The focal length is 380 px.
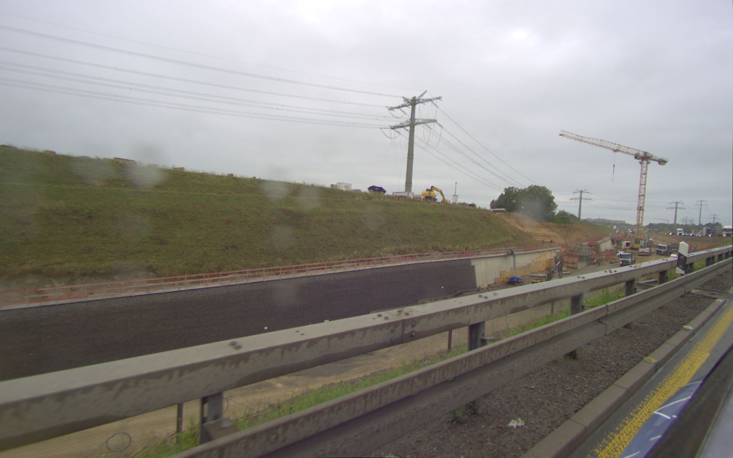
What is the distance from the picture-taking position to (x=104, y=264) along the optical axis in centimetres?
3709

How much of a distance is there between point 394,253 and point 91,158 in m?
45.8

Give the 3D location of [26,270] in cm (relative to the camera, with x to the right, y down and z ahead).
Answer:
(-2973, 388, 3358)

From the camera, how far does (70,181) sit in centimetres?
4777

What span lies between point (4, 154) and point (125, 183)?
1343 cm

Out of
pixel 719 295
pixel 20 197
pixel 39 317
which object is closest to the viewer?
pixel 719 295

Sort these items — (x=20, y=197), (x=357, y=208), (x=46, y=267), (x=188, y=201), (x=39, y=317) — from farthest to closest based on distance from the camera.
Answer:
(x=357, y=208)
(x=188, y=201)
(x=20, y=197)
(x=46, y=267)
(x=39, y=317)

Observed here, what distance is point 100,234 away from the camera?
40232 mm

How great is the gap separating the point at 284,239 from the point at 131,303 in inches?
815

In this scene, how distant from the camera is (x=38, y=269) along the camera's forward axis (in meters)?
34.2

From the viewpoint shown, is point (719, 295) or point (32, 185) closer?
point (719, 295)

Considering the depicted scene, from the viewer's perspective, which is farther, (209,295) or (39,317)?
(209,295)

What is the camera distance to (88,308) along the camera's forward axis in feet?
106

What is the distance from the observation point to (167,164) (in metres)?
59.5

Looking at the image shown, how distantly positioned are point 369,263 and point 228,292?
2190 centimetres

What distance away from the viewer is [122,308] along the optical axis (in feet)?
111

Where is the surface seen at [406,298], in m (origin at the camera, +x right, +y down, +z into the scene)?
(6.62, 10.55, 56.06)

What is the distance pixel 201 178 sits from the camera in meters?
59.6

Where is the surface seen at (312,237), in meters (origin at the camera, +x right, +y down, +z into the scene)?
(-7.11, 1.81, 54.78)

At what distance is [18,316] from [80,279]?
236 inches

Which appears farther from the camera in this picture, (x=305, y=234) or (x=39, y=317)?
(x=305, y=234)

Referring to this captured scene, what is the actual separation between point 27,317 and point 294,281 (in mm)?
23651

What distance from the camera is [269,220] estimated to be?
54.4 metres
